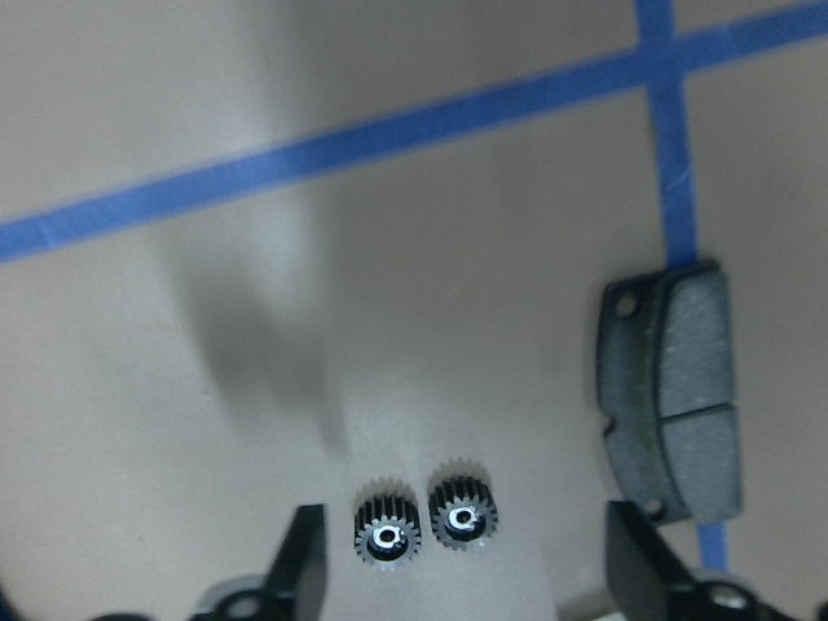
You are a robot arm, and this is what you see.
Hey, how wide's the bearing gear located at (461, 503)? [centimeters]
Approximately 2.3 centimetres.
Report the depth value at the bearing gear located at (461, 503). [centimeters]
That's 20.2 centimetres.
